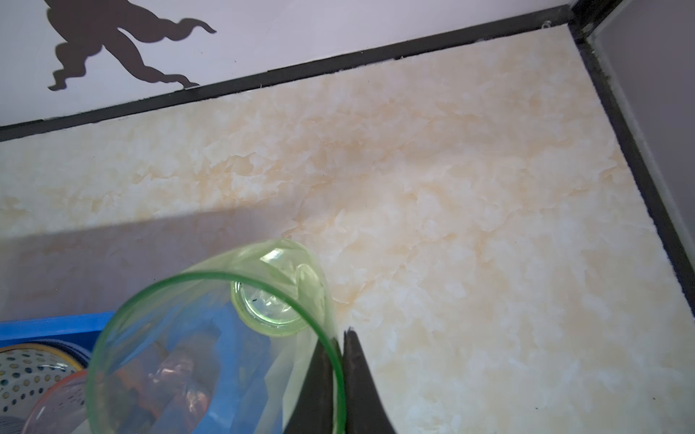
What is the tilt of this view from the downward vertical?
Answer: 12 deg.
